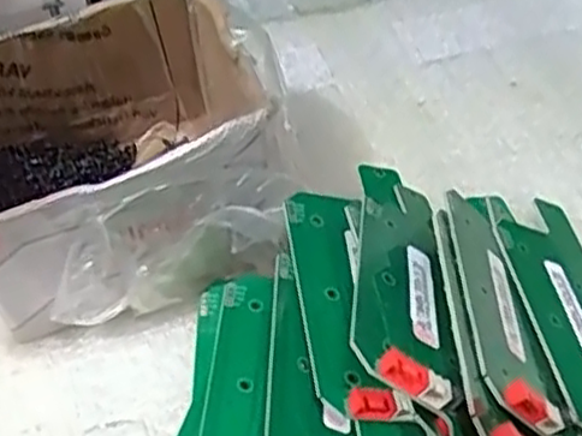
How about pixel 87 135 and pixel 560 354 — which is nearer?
pixel 560 354

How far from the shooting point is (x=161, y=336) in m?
0.33

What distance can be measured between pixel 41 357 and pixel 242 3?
23.1 cm

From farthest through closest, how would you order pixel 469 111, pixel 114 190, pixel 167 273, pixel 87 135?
1. pixel 469 111
2. pixel 87 135
3. pixel 167 273
4. pixel 114 190

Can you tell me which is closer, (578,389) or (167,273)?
(578,389)

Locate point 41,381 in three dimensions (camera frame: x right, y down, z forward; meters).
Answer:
(-0.095, 0.063, 0.315)

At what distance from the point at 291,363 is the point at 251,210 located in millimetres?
67

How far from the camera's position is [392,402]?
25.5cm

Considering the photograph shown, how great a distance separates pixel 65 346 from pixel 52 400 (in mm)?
24

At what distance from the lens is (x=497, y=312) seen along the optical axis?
0.28m

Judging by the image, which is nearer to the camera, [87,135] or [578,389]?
[578,389]

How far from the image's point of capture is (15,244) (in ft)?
0.91

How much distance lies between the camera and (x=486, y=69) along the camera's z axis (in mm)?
423

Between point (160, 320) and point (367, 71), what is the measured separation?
0.574 ft

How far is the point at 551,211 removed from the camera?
361 mm

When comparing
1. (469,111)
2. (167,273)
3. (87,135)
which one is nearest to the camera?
(167,273)

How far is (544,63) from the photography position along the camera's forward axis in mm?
424

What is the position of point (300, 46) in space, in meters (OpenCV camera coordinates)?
(0.005, -0.089, 0.433)

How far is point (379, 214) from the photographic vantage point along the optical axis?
1.000 feet

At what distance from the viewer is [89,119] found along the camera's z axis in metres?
0.36

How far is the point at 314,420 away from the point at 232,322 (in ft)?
0.18

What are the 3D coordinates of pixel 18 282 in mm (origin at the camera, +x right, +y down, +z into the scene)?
(-97, 23, 295)

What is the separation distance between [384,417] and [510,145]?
18.1 cm
